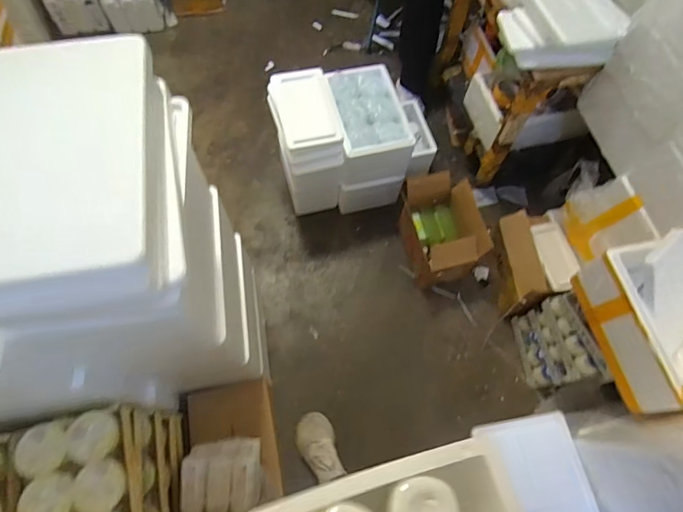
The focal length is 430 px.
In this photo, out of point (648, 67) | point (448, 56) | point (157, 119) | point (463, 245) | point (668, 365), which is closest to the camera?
point (157, 119)

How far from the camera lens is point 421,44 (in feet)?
5.274

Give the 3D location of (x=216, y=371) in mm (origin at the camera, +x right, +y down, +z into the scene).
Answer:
(-273, 251, 938)

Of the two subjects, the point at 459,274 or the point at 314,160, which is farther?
the point at 459,274

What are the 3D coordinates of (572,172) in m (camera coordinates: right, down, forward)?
(0.726, -0.261, 1.354)

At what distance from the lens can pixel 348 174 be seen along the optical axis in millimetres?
1445

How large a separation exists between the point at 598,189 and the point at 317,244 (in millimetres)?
914

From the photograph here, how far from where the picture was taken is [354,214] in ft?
5.263

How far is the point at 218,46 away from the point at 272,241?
0.943m

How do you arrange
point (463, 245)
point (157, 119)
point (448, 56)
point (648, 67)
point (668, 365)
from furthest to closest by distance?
point (448, 56)
point (463, 245)
point (648, 67)
point (668, 365)
point (157, 119)

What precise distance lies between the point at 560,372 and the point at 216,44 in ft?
5.944

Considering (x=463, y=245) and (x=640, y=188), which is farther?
(x=463, y=245)

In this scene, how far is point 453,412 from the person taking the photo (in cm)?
133.9

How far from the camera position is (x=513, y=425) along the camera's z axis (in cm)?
100.2

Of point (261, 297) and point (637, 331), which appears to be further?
point (261, 297)

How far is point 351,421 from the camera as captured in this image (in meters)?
1.347

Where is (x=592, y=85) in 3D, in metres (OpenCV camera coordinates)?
(0.692, -0.470, 1.188)

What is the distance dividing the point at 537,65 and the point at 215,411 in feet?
4.060

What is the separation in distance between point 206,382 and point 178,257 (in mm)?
496

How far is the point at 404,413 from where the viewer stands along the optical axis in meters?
1.362

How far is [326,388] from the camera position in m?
1.380

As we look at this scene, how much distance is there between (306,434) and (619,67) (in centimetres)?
126.4

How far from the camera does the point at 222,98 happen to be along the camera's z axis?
5.750 feet
